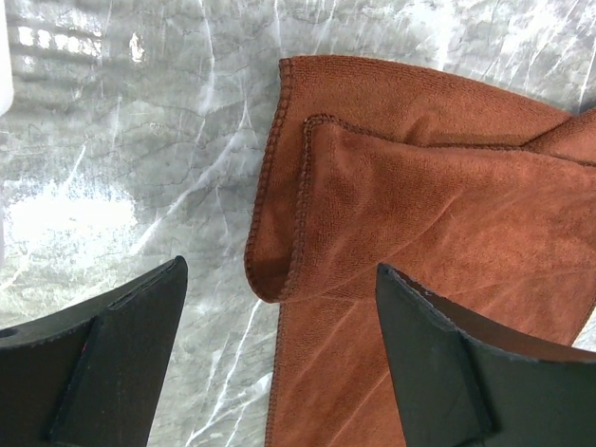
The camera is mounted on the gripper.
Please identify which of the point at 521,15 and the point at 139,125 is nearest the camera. The point at 139,125
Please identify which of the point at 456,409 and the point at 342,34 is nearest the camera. The point at 456,409
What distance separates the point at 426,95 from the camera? 191 mm
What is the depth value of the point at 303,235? 182 mm
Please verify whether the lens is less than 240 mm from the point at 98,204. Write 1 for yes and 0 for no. 1
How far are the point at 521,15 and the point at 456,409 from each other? 219 mm
